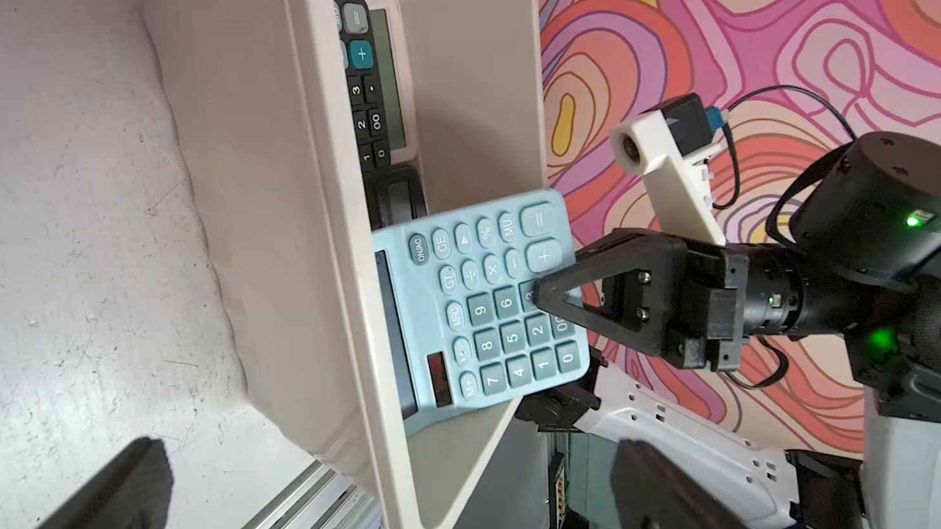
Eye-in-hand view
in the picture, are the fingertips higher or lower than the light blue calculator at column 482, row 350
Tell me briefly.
In the picture, the fingertips appear lower than the light blue calculator at column 482, row 350.
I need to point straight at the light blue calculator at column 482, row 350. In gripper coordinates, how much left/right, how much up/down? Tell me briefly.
Go 1.7 in right and 4.0 in down.
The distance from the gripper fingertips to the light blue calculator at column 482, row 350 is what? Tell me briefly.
Roughly 7.2 in.
